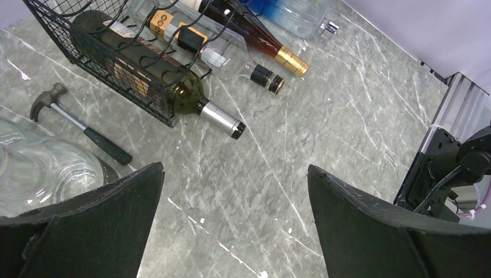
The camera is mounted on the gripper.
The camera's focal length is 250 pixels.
If the fingertips moved straight toward the slender amber wine bottle at (188,101) and could travel 60 centimeters, would they fall short of it?
Options: No | Yes
-> No
Where the slender amber wine bottle at (188,101) currently is, that's where the hammer at (46,99) should go; what's the move in the camera's left/right, up/down and forward/back directions?
Options: 21.5 centimeters to the right, then 0.4 centimeters down, then 0.2 centimeters back | 21.5 centimeters to the left, then 0.4 centimeters down, then 0.2 centimeters back
-> 21.5 centimeters to the right, then 0.4 centimeters down, then 0.2 centimeters back
